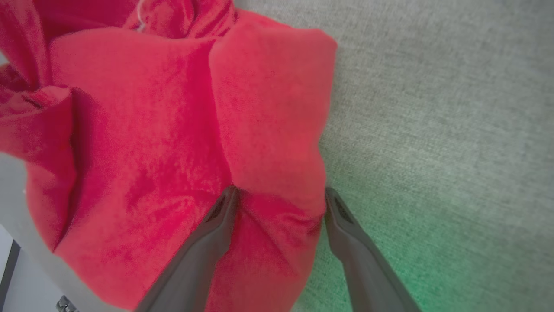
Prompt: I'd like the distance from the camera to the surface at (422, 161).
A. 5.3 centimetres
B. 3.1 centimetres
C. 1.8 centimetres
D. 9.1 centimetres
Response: D

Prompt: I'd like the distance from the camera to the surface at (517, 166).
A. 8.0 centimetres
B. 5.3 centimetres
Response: A

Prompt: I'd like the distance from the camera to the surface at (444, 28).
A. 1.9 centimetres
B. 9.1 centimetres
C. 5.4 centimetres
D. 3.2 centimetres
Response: B

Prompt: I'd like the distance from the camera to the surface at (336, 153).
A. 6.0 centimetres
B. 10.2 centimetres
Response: B

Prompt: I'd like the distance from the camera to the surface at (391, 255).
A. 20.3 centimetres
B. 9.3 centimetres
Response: B

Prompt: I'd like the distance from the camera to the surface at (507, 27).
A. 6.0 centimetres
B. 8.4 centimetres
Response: B

